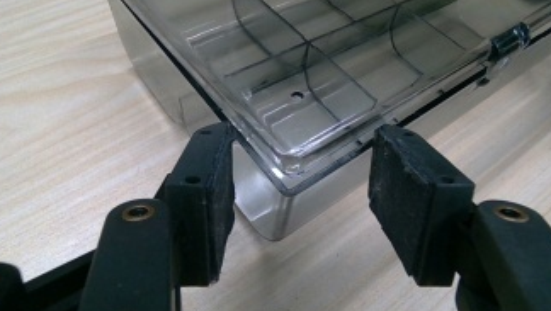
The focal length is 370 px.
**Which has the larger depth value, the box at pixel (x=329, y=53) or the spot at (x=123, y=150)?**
the box at pixel (x=329, y=53)

